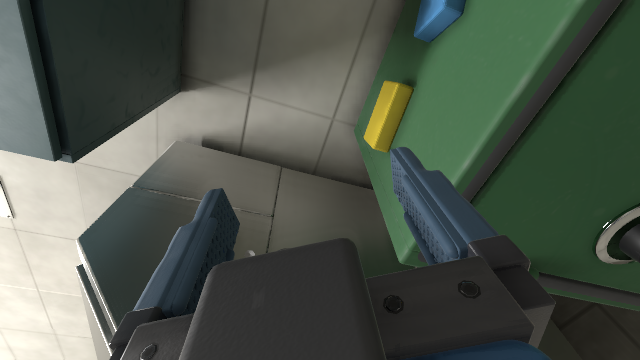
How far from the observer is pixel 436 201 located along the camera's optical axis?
4.12 inches

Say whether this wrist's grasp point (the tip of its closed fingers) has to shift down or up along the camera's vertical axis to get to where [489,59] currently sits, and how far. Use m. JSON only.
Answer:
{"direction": "up", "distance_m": 0.116}

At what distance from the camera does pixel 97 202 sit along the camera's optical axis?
0.766m

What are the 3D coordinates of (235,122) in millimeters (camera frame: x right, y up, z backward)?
(-203, 138, -652)

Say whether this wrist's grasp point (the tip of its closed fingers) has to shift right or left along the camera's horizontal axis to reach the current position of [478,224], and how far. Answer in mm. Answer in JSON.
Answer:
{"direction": "right", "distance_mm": 58}

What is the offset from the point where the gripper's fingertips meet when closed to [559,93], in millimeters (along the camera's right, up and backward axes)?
(195, 73, -57)

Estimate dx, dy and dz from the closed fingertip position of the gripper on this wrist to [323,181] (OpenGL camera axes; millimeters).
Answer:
(15, 1, -538)

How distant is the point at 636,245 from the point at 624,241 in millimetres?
11

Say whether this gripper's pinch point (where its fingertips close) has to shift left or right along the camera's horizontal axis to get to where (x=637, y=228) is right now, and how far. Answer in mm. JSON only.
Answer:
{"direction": "right", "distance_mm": 340}

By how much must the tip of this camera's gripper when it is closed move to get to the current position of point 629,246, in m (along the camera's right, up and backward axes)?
(0.337, -0.066, -0.133)

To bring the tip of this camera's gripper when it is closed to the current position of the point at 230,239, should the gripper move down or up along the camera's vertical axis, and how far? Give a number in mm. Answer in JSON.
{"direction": "down", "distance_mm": 27}

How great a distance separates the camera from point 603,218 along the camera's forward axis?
289mm

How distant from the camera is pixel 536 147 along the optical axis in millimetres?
240

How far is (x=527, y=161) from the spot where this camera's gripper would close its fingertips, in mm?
216

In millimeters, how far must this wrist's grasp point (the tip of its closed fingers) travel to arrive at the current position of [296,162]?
564

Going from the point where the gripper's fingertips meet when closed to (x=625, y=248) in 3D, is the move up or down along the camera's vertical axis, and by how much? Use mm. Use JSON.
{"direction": "down", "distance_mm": 70}

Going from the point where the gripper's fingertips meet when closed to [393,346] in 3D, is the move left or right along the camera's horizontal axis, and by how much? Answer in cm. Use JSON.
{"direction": "right", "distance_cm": 2.1}

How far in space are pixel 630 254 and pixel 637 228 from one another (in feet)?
0.101

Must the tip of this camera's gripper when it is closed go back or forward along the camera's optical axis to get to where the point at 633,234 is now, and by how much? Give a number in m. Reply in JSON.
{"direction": "forward", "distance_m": 0.129}

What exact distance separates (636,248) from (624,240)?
12mm
